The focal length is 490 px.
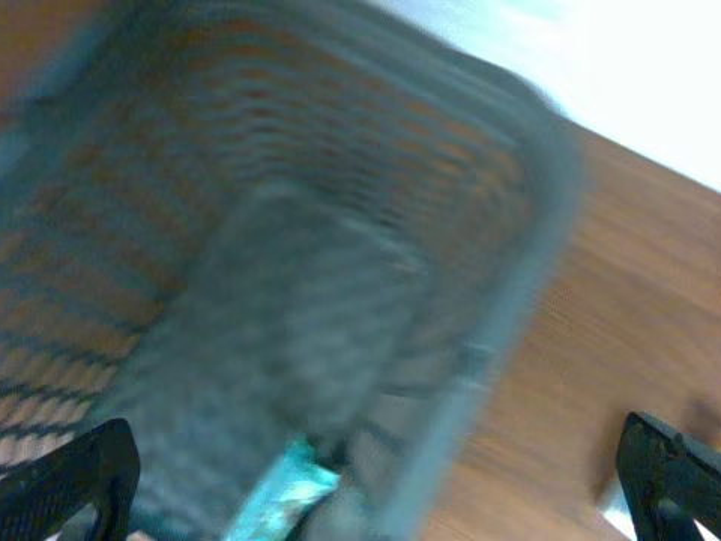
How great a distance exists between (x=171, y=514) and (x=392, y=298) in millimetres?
279

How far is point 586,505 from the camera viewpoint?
1.563 ft

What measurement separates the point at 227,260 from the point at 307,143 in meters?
0.143

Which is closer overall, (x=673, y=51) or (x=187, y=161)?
(x=187, y=161)

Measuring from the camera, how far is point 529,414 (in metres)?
0.500

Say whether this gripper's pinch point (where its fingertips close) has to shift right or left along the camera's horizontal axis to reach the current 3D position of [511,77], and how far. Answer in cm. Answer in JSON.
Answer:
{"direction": "right", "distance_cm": 8.6}

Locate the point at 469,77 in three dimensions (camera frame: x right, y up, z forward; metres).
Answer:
(0.065, 0.115, 0.287)

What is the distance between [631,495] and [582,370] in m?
0.468

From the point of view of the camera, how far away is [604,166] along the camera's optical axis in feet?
1.899

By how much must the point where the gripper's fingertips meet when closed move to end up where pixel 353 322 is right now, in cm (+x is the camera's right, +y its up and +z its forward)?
(-0.9, -1.7, 39.1)

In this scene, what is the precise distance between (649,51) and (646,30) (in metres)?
0.025

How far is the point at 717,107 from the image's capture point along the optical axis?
1.599 ft

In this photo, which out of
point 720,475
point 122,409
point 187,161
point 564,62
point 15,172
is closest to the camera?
point 720,475

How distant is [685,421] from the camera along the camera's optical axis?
0.499m

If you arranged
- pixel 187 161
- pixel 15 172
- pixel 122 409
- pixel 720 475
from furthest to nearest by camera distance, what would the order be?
pixel 122 409 > pixel 187 161 > pixel 15 172 > pixel 720 475

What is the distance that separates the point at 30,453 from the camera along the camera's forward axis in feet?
1.274

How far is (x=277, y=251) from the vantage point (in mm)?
504

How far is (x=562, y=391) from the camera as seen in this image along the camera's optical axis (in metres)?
0.507

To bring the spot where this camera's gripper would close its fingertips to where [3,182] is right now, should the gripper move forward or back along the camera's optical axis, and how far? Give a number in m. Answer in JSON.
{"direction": "forward", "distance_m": 0.172}

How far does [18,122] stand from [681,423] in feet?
2.038

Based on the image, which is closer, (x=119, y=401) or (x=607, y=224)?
(x=119, y=401)

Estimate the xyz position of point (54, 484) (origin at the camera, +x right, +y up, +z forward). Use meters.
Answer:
(-0.046, -0.032, 0.074)

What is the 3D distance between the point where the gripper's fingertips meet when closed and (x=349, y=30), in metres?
0.282

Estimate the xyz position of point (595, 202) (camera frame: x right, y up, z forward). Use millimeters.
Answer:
(279, 81, 566)

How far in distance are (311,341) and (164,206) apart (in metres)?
0.181

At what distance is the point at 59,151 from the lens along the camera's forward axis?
0.951 feet

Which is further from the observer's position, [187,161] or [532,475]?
[532,475]
